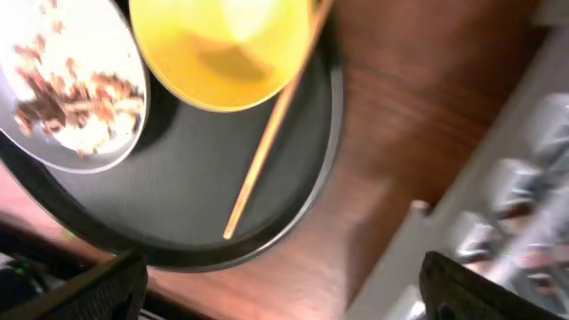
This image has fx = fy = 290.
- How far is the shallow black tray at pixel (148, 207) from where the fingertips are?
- 0.261 meters.
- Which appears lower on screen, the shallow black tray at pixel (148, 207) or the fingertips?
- The fingertips.
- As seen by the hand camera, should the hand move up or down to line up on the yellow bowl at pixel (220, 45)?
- Up.
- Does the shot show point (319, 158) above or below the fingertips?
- Above.
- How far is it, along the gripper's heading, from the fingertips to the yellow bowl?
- 0.171 meters.
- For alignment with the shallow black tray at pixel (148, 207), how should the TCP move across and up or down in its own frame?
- 0.146 meters left; 0.106 meters down.
